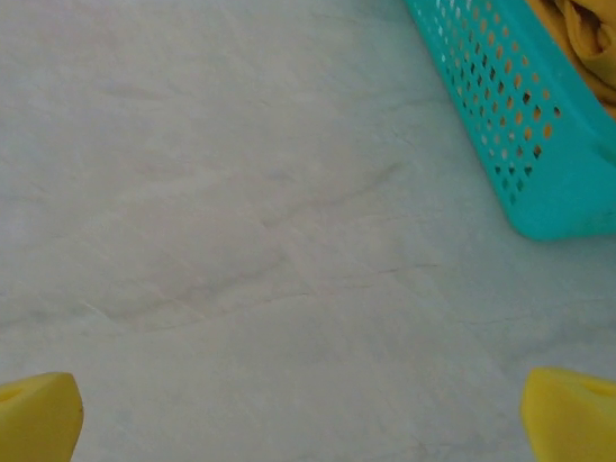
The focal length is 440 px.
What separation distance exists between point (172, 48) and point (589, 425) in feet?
1.04

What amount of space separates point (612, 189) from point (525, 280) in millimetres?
68

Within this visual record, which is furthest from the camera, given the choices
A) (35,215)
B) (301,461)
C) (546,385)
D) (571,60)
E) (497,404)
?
(571,60)

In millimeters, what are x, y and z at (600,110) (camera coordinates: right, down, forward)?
(102, -42, 155)

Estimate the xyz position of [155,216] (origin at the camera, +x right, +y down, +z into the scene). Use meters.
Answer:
(-0.083, -0.008, 0.236)

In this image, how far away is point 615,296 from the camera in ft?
0.78

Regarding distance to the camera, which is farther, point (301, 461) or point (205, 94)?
point (205, 94)

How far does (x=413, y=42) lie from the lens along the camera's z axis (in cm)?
33.7

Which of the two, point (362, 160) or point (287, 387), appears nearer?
point (287, 387)

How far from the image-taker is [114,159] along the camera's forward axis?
0.25m

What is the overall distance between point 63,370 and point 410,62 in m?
0.29

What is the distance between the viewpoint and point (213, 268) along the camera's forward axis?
22.4 cm

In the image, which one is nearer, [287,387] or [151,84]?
[287,387]

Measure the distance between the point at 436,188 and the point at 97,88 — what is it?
225 mm

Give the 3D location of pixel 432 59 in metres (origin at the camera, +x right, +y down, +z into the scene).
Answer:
(0.092, -0.128, 0.328)

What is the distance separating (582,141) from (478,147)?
0.370ft

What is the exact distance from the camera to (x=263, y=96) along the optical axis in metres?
0.29

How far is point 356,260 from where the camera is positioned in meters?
0.23

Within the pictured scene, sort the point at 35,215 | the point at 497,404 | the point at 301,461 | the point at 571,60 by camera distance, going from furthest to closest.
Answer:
1. the point at 571,60
2. the point at 35,215
3. the point at 497,404
4. the point at 301,461

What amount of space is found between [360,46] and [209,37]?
0.11m

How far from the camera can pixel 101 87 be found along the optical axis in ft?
0.93

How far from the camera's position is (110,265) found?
21.9 centimetres

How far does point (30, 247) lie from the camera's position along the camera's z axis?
8.64 inches
